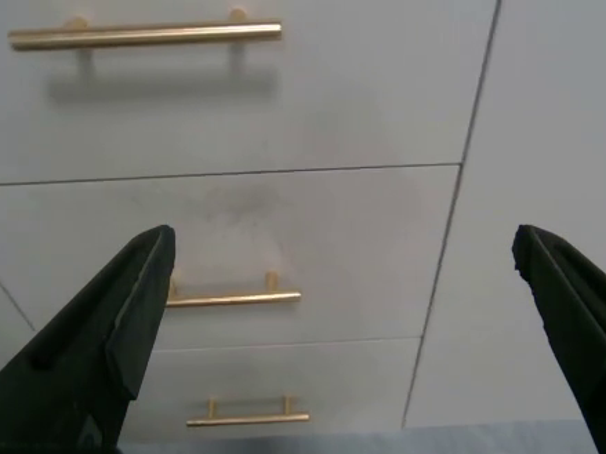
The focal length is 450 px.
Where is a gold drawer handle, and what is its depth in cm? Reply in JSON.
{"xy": [75, 36], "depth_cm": 21.7}
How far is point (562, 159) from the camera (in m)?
0.30
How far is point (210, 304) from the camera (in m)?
0.38
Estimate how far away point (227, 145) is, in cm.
29.0
